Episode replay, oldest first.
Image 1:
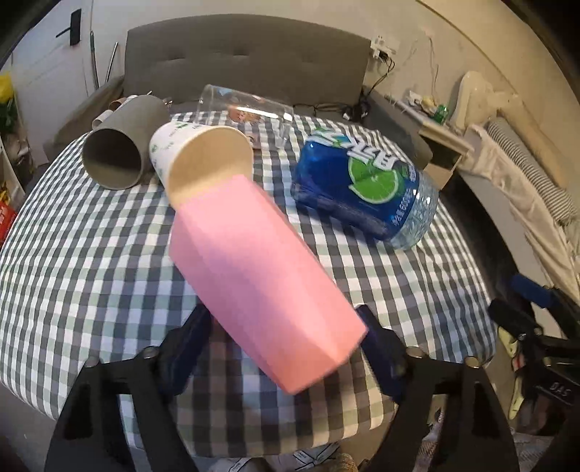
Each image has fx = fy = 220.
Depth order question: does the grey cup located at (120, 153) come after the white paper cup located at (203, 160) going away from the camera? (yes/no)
Yes
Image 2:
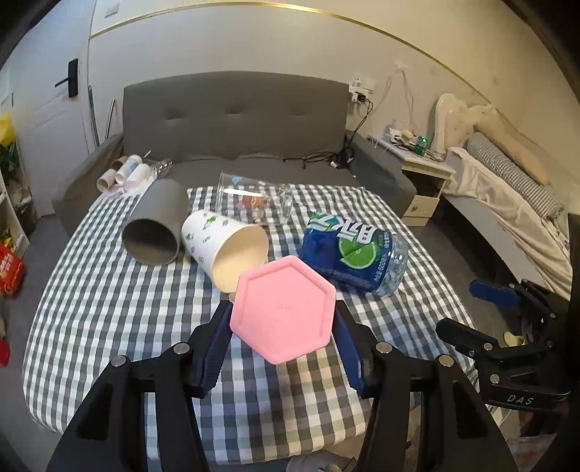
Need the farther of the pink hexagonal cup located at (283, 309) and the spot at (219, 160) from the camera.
The spot at (219, 160)
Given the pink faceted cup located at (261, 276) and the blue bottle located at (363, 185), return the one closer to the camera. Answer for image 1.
The pink faceted cup
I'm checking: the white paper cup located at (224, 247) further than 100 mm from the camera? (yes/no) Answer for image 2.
Yes
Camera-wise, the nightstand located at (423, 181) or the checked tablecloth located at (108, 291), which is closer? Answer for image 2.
The checked tablecloth
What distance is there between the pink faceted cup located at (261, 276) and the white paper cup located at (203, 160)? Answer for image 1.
100 mm
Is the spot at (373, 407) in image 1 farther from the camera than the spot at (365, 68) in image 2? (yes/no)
No
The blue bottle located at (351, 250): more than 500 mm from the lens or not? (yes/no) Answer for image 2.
No
